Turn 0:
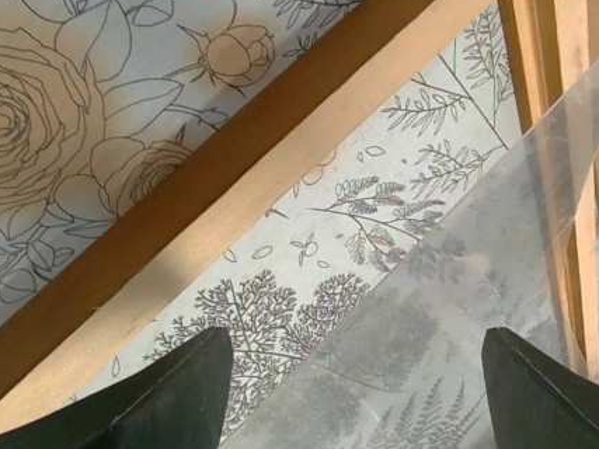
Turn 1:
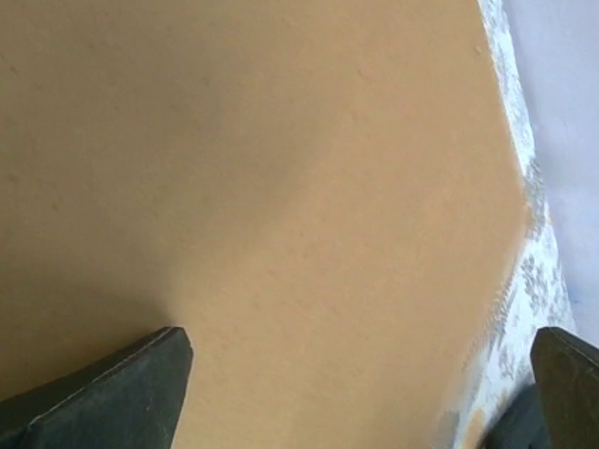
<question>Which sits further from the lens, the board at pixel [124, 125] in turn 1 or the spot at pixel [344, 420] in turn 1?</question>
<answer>the spot at pixel [344, 420] in turn 1</answer>
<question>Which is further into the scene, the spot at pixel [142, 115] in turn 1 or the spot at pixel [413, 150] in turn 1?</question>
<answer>the spot at pixel [413, 150] in turn 1</answer>
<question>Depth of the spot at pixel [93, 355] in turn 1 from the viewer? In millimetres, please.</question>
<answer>141mm</answer>
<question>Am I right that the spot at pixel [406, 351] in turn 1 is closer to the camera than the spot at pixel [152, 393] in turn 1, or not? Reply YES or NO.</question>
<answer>NO</answer>
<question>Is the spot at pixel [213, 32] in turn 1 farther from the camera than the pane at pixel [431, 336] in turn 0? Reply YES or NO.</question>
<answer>NO</answer>
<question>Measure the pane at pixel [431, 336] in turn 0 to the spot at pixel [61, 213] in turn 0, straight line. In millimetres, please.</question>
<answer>194mm</answer>
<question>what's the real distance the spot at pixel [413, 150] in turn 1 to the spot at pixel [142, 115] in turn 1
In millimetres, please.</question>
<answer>133mm</answer>
